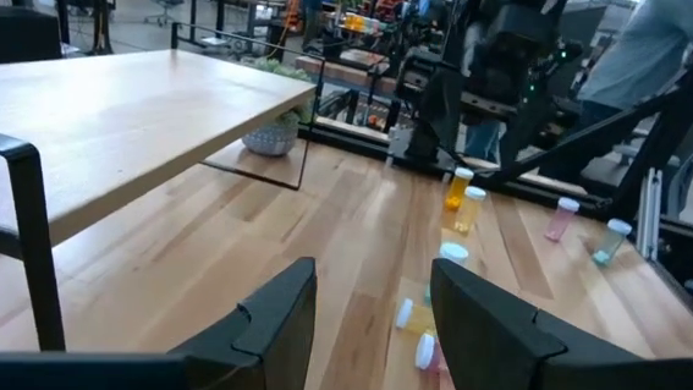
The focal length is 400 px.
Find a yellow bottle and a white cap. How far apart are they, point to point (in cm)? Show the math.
Yellow bottle: pixel (462, 175), depth ≈ 59.0 cm
White cap: pixel (424, 351), depth ≈ 31.9 cm
Gap in the image plane ≈ 19.9 cm
Depth gap = 59.0 - 31.9 = 27.1 cm
Straight-line distance = √(gap in the image plane² + depth gap²) = √(19.9² + 27.1²) = 33.6 cm
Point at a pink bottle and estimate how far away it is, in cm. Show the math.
Location: (566, 204)
Opposite edges: (550, 240), (571, 199)
Apparent span = √((571 - 550)² + (240 - 199)²) = 46 px
True span ≈ 6.6 cm
Depth = focal length × true span / apparent span = 400 × 6.6 / 46 = 57.4 cm
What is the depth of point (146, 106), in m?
0.29
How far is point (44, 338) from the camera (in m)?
0.16
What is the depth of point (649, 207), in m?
0.64
